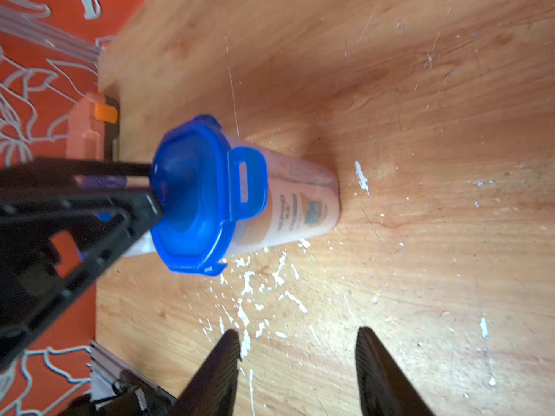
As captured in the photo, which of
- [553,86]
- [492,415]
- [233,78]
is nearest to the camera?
[553,86]

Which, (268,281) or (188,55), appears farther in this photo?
(188,55)

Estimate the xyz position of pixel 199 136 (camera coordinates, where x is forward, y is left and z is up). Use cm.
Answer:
(14.6, 4.3, 3.7)

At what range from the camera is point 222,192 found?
0.445 ft

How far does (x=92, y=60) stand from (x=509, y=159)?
0.956 m

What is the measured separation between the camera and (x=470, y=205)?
6.93 inches

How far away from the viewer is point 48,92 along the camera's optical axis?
2.262 ft

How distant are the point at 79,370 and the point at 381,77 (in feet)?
2.941

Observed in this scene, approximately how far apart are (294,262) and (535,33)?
0.852 ft

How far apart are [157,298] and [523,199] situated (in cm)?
52.9

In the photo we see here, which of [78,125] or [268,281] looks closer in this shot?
[268,281]

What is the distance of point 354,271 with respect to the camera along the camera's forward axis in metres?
0.236

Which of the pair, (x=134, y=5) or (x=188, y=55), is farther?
(x=134, y=5)

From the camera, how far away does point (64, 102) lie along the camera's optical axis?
2.326 ft

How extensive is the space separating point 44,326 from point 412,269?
0.227 metres

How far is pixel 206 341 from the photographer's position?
0.389m

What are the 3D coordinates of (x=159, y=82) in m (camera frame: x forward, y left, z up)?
(0.498, 0.221, 0.224)

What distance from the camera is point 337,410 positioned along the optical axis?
0.248 metres

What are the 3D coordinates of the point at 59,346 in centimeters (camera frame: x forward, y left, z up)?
(66.8, 51.4, -30.5)

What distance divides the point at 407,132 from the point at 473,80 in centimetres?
5.5

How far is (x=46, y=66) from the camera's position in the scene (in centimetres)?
68.6

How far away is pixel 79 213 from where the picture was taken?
0.125 m

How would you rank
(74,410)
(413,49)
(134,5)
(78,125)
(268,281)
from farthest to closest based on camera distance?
1. (78,125)
2. (134,5)
3. (74,410)
4. (268,281)
5. (413,49)
